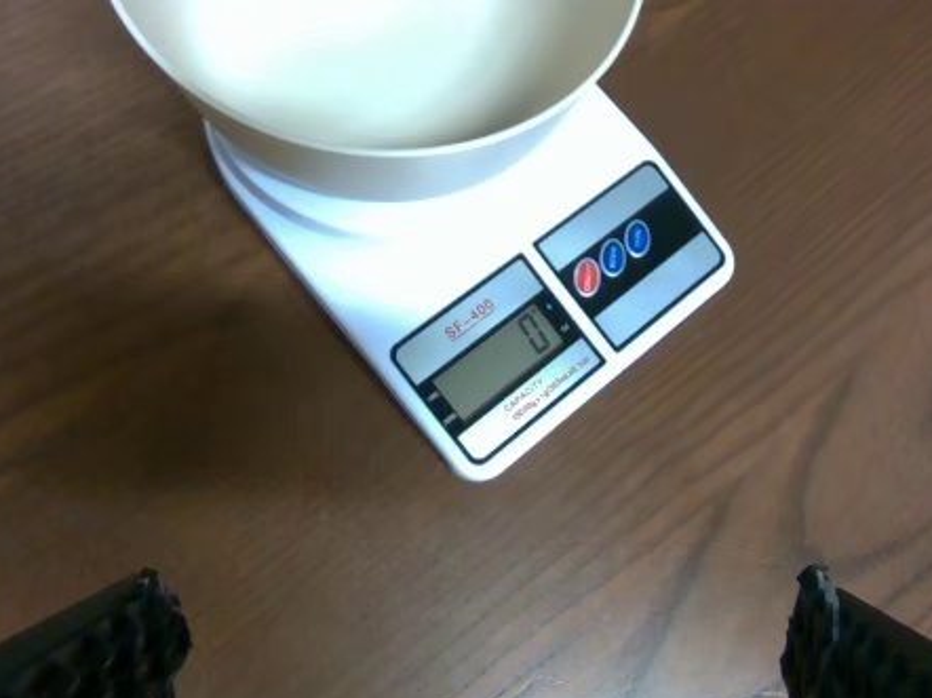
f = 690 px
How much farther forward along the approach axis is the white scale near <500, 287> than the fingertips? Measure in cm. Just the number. 19.0
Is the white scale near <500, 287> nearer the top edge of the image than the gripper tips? yes
